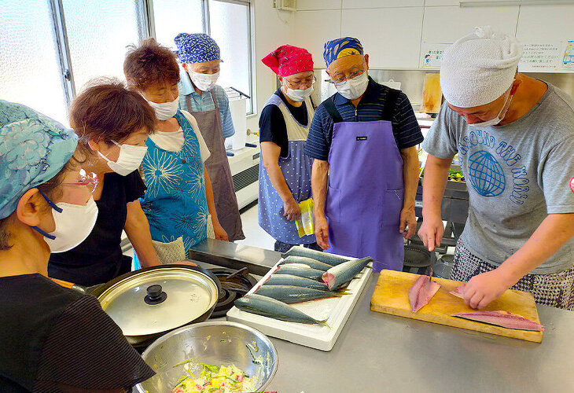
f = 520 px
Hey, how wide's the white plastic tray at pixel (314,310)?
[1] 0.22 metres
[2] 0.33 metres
2
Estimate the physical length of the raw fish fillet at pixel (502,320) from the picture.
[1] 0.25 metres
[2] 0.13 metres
1
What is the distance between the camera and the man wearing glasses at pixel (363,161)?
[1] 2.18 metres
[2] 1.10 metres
1
